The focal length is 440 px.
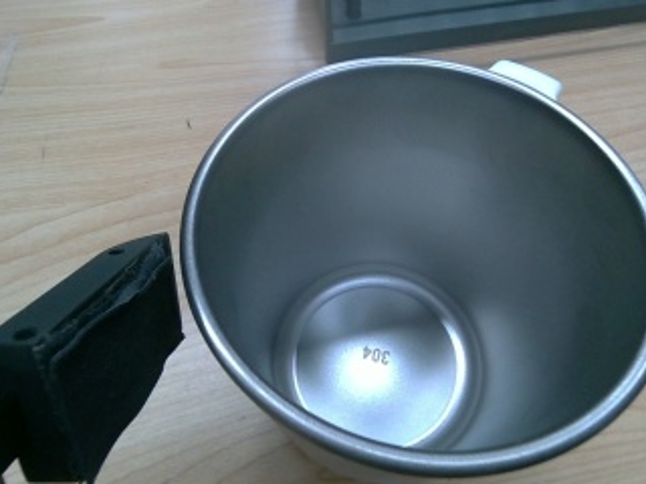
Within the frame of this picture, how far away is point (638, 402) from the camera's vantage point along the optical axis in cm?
15.5

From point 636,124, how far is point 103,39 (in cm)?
30.8

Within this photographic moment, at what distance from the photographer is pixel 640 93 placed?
9.31 inches

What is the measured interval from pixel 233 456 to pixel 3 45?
0.888 feet

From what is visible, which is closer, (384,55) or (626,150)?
(626,150)

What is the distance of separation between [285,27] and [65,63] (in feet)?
0.419

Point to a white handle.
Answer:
(527,77)

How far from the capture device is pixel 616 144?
218 mm

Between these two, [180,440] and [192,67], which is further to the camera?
[192,67]

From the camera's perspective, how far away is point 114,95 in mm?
242

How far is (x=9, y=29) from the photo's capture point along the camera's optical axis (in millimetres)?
275

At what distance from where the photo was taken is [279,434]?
155 millimetres

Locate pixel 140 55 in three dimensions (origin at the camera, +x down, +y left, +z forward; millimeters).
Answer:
(-108, 105, 259)

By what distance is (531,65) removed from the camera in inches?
9.86

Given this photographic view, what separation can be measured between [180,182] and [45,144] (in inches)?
2.95

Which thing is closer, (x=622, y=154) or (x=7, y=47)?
(x=622, y=154)

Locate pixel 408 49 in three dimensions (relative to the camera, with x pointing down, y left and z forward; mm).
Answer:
(-111, -50, 250)

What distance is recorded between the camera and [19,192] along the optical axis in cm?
21.0
